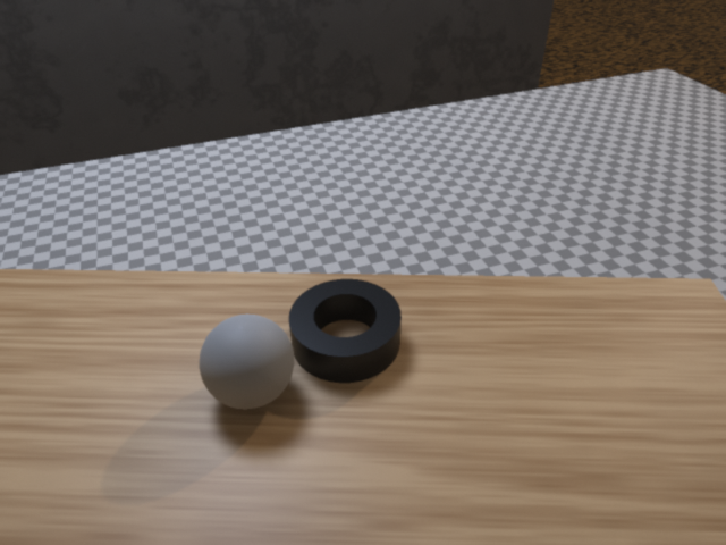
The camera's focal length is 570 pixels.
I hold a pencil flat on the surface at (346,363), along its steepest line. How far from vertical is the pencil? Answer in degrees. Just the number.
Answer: 0
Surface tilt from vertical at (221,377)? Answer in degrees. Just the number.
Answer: 26
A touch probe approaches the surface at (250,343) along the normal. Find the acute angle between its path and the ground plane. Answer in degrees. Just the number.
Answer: 65
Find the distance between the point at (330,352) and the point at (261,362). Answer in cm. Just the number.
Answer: 3.8
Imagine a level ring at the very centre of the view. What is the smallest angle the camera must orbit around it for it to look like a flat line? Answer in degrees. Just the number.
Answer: 39
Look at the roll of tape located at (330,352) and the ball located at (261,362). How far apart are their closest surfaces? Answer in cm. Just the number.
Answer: 0.5
